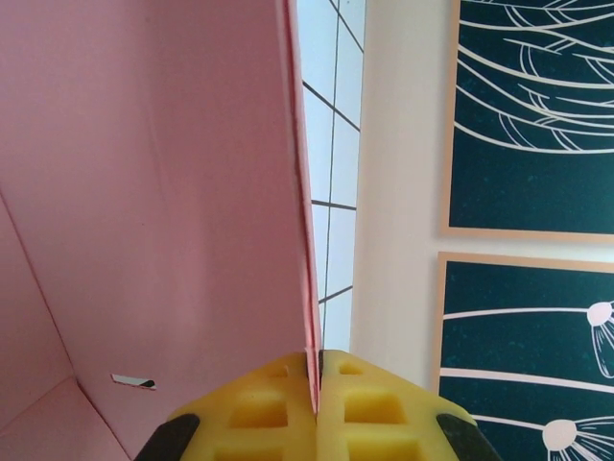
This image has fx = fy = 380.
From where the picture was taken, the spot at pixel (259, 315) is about 10.2 cm away.
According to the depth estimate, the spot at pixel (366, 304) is 51.3 cm from the camera.
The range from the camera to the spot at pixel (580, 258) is 42.8 cm.
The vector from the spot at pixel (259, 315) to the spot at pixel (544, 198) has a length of 45.2 cm.
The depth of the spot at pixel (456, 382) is 48.0 cm.
